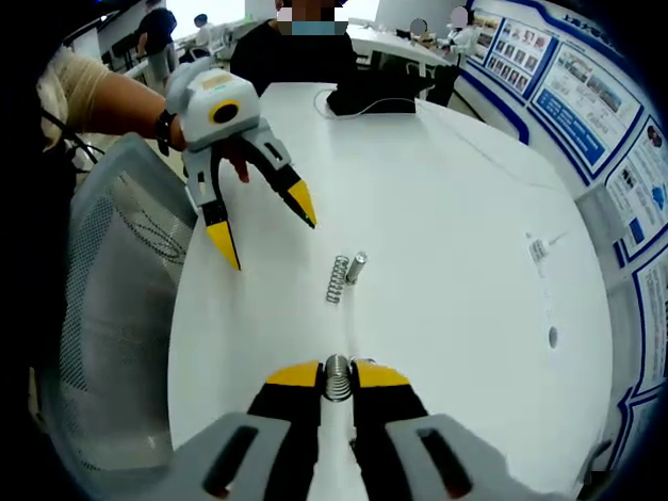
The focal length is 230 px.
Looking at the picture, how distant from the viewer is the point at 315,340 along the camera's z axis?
22.0 centimetres

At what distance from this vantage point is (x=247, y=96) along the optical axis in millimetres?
145

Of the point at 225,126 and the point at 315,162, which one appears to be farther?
the point at 315,162

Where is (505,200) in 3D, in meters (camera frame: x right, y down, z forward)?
(0.365, -0.109, 0.369)

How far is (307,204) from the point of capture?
21.8 centimetres

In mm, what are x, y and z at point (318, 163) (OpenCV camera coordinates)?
(-26, -139, 340)

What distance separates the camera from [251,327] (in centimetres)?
21.8

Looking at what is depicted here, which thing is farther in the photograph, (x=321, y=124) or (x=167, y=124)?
(x=321, y=124)

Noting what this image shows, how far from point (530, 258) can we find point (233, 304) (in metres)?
0.49

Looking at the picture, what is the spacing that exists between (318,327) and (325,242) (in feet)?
0.34

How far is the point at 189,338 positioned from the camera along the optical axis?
0.661 feet

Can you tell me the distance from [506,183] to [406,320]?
436 mm

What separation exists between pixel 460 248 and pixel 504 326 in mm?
137

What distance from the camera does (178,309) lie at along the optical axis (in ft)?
0.70

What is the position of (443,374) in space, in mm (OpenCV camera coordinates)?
(128, 145, 211)

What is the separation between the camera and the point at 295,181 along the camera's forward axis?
0.21m

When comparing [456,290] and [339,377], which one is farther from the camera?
[456,290]

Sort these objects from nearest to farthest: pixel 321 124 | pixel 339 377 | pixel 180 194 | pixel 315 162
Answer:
pixel 339 377 < pixel 180 194 < pixel 315 162 < pixel 321 124

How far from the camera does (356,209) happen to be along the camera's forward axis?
0.997ft

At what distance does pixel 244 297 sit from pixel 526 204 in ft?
1.98

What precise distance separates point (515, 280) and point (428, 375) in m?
0.23

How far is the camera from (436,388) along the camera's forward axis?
203 millimetres

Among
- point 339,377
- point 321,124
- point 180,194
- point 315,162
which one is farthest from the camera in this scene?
point 321,124
